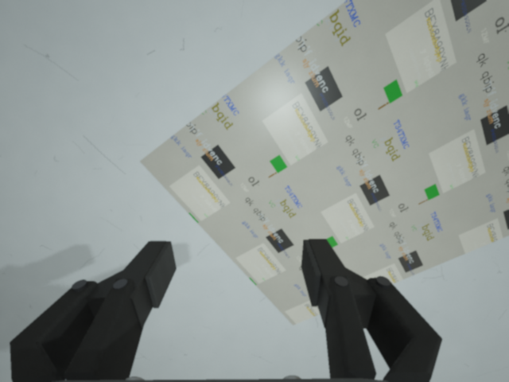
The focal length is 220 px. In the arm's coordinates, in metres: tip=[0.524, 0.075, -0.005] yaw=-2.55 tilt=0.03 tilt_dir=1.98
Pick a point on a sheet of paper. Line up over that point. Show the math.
Sheet of paper: pixel (356, 146)
Spot straight below the gripper: (243, 200)
Error right in the picture ≈ 0.076 m
Error up in the picture ≈ 0.040 m
Picture right, in the arm's axes = (cos(yaw), sin(yaw)) = (cos(-2.55), sin(-2.55)) = (-0.830, -0.558)
Picture up, in the arm's axes = (-sin(yaw), cos(yaw)) = (0.558, -0.830)
Move = error right × picture right + error up × picture up = 0.076 × (-0.830, -0.558) + 0.040 × (0.558, -0.830) = (-0.041, -0.076) m
New position = tip + move = (0.524, 0.075) + (-0.041, -0.076) = (0.483, -0.001) m
Length of the move = √((-0.041)² + (-0.076)²) = 0.086 m
Lined up already (within 0.02 m)? 0.086 ≥ 0.02, so no
